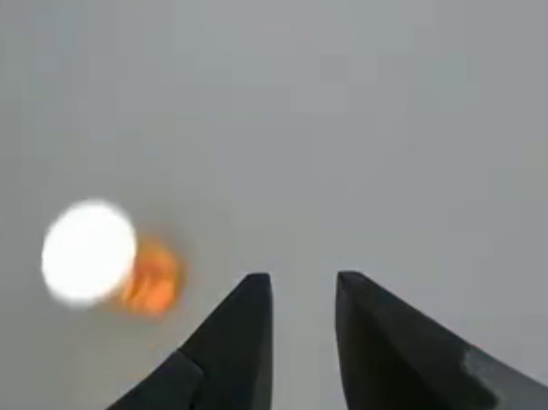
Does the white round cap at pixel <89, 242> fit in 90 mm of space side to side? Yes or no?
Yes.

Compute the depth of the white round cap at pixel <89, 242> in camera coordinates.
About 0.288 m.

